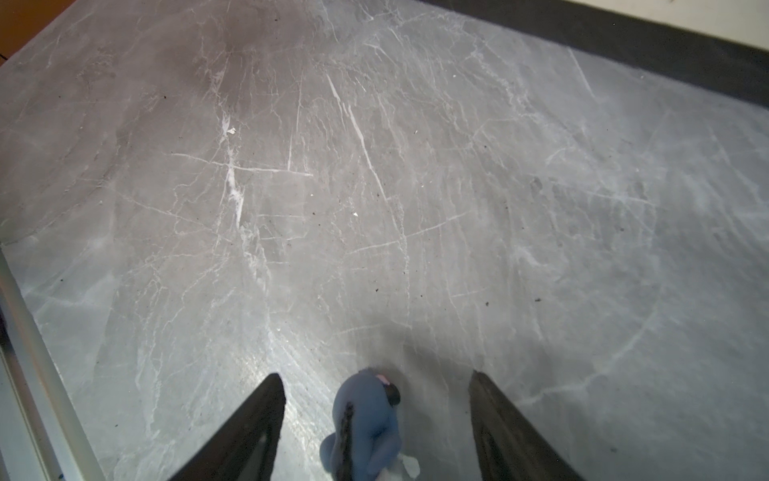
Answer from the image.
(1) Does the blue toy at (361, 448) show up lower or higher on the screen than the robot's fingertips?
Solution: Lower.
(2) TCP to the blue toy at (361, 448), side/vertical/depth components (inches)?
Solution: Left 0.2 inches; down 1.1 inches; back 0.1 inches.
